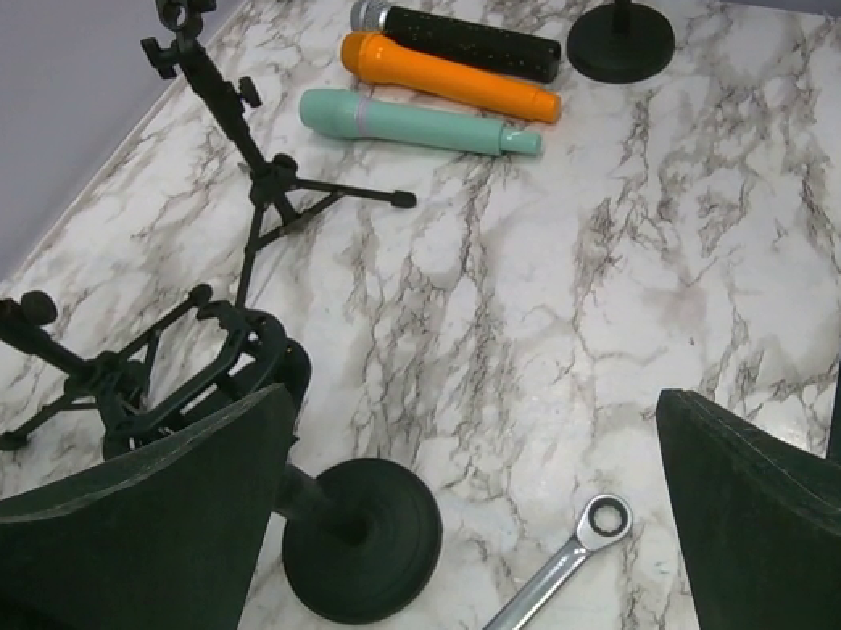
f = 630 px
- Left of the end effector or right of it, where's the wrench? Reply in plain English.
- That's right.
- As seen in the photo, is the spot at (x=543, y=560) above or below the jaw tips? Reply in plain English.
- In the photo, the spot at (x=543, y=560) is below the jaw tips.
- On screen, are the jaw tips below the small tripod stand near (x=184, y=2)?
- Yes.
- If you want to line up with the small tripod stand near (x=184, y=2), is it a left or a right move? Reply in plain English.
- Looks like left.
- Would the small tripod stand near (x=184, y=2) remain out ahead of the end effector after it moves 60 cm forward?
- no
